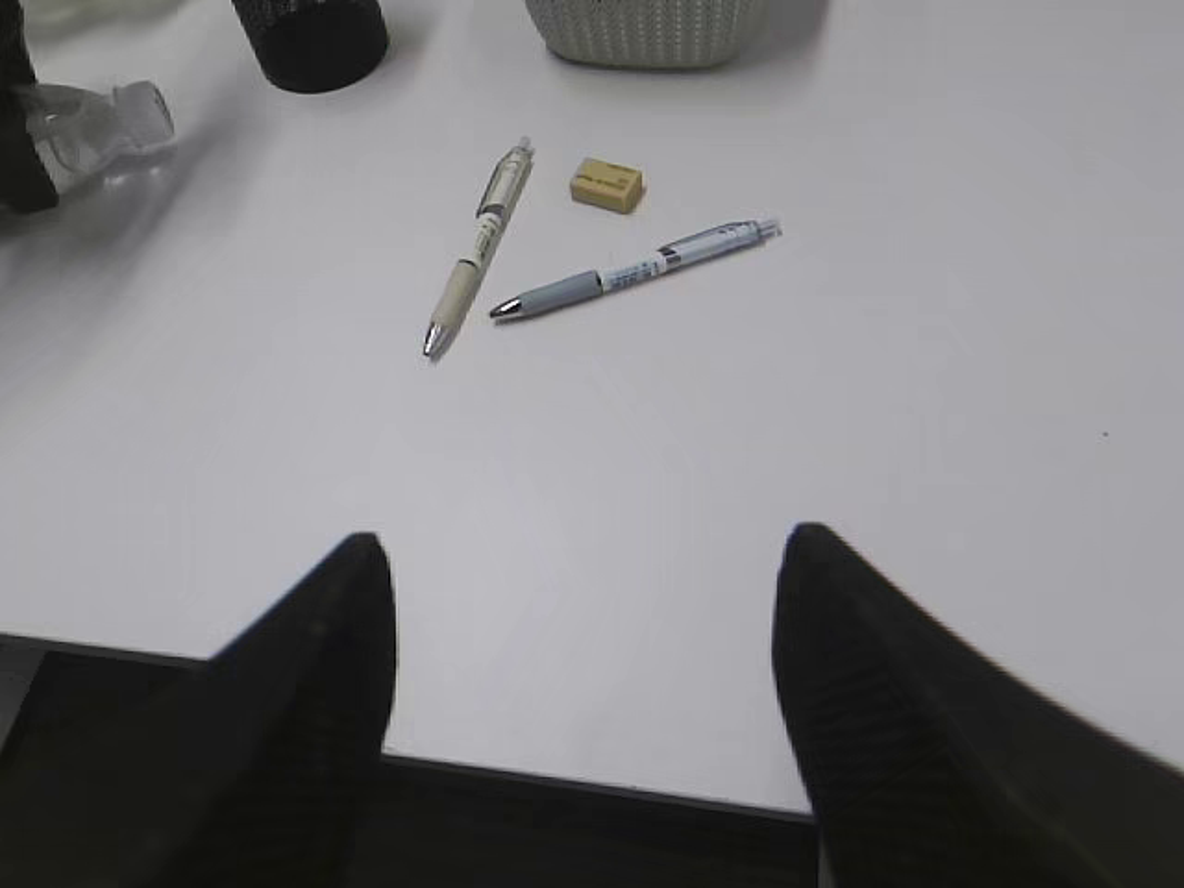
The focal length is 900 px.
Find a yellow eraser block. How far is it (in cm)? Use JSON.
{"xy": [611, 185], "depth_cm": 44.8}
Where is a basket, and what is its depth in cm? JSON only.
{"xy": [598, 32], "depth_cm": 49.0}
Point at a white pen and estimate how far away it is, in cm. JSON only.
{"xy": [511, 171], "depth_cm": 46.6}
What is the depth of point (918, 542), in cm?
34.3
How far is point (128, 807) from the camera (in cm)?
6.5
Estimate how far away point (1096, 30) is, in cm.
49.3
